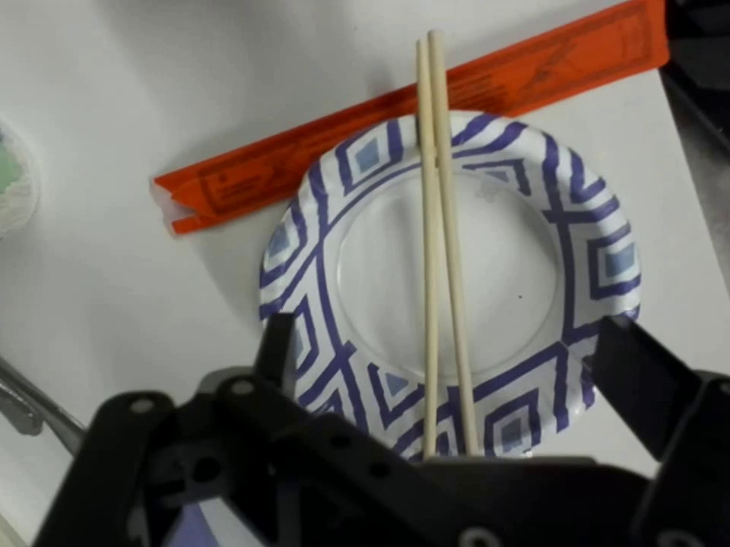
For this image, is the point at 488,116 less than 40 cm away from the camera? (Y/N)
Y
camera to the point at 266,60 distance pls
Answer in a sentence.
From the lens, the point at 266,60 is about 22.9 cm away.
Can you tell how far the point at 43,507 is from the camera? Tell me briefly.
The depth of the point at 43,507 is 33.0 cm.
From the camera's point of view, which is nearer: the point at 154,480 or the point at 515,105? Answer in a sentence.
Measured from the camera, the closer of the point at 154,480 and the point at 515,105 is the point at 154,480.
How far do you reckon the point at 154,480 is from the point at 140,336? Answer in a sentence.
The segment joining the point at 154,480 and the point at 140,336 has a length of 20.1 cm.
Tell me how far into the scene the point at 109,365 sits, measured from the camera. Answer in a sentence.
From where the picture was taken, the point at 109,365 is about 28.8 cm away.
please estimate depth for the point at 140,336
Tell me briefly.
The depth of the point at 140,336 is 28.0 cm.
Any idea how far the point at 515,105 is from the point at 43,507? Answer in a sentence.
Measured point to point, the point at 515,105 and the point at 43,507 are 34.6 cm apart.
